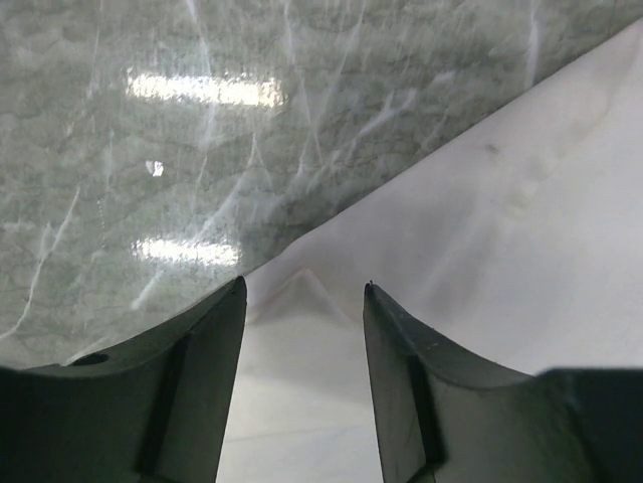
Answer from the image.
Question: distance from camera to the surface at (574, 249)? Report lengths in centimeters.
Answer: Around 17.0 cm

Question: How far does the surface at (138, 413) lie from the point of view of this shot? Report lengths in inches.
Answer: Around 2.5 in

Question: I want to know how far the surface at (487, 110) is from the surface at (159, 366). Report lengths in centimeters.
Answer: Around 14.6 cm

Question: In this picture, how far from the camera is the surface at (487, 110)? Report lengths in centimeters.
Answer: Around 15.3 cm

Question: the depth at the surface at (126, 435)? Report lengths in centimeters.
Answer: Around 6.1 cm

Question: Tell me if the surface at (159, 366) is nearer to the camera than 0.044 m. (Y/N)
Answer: N

